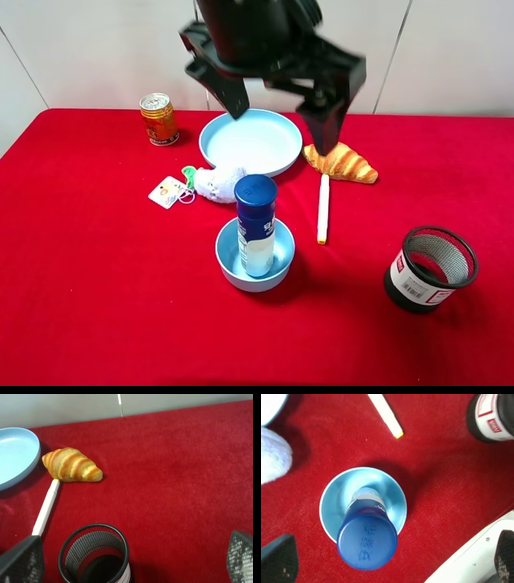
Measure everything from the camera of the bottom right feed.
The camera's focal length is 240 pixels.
**Question:** From the tips of the fingers, how far forward along the approach axis is the bowl at x=334, y=508? Round it. Use a full sentence.
**Answer:** Along the gripper's pointing direction, the bowl at x=334, y=508 lies ahead of the fingertips by 21 centimetres.

**Question:** How far should you strafe to line up with the bowl at x=334, y=508? Round it. Use a full sentence.
**Answer:** In the left-right direction, the bowl at x=334, y=508 is displaced from the claw by 8 centimetres left.

